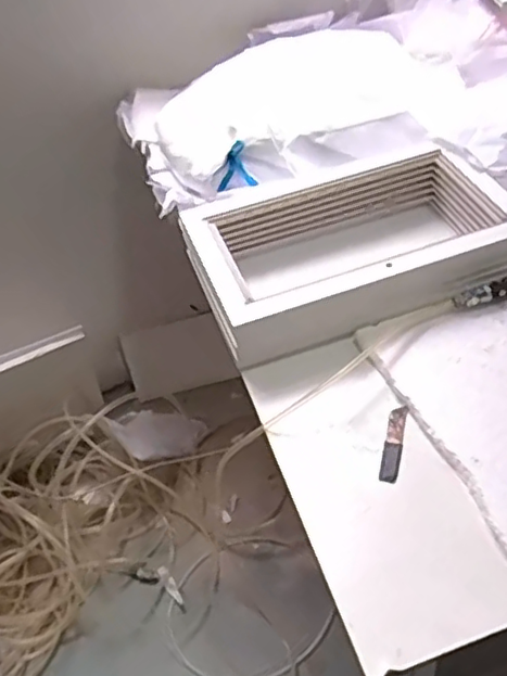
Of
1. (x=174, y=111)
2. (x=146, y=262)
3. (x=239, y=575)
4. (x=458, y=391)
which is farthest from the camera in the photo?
(x=146, y=262)

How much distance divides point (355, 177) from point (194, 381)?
40.47 inches

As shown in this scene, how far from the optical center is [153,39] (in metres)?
1.632

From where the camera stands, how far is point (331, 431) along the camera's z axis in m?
0.809

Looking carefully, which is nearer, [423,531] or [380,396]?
[423,531]

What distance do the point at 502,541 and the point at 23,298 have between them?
1573 mm

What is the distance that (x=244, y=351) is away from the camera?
867mm

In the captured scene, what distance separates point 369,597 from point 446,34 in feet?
3.686

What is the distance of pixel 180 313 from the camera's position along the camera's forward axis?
1968 millimetres

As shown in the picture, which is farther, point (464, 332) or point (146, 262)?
point (146, 262)

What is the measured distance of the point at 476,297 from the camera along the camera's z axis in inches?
35.28

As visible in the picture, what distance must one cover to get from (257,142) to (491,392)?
1.835ft

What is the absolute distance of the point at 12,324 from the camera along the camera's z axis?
76.66 inches

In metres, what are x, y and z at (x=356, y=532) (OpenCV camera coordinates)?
(0.110, 0.206, 0.710)

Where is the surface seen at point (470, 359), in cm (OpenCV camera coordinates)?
(27.2, 2.8, 84.0)

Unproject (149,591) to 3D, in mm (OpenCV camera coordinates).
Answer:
(-237, 581, 1549)

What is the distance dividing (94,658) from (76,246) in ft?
3.434

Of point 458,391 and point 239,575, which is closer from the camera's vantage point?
point 458,391

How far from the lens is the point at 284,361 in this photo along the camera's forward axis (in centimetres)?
89.2

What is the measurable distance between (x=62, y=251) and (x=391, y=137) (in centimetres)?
109.4

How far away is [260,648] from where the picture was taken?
56.10 inches

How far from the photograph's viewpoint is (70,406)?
166.3cm

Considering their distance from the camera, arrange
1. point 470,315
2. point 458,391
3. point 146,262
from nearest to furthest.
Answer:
point 458,391 < point 470,315 < point 146,262
